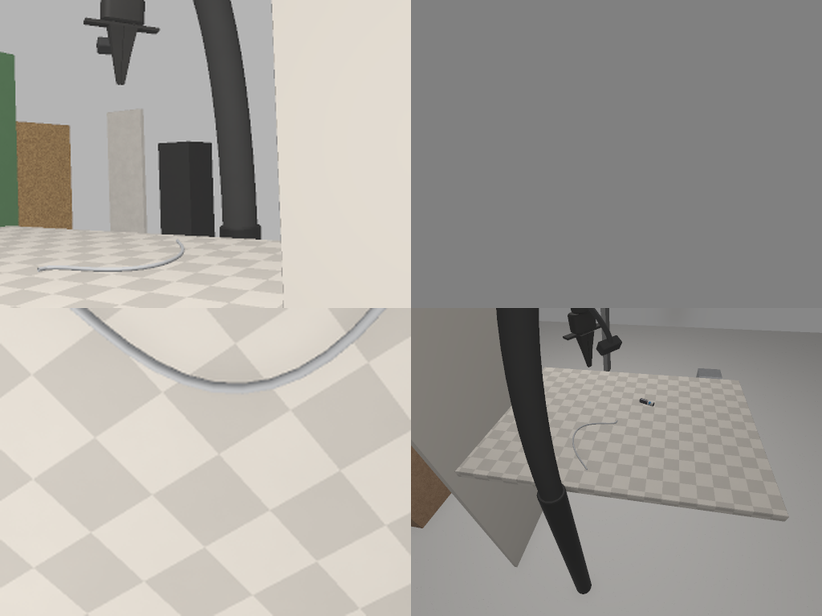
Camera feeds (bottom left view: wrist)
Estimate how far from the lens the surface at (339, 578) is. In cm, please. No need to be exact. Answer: I'd say 51 centimetres.
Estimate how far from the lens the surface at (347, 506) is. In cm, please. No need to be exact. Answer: I'd say 47 centimetres.
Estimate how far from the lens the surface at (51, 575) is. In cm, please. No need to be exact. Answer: I'd say 53 centimetres.
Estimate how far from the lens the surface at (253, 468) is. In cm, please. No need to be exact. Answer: I'd say 46 centimetres.
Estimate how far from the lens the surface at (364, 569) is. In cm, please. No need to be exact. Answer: I'd say 50 centimetres.
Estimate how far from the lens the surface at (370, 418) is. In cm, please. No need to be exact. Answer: I'd say 43 centimetres.
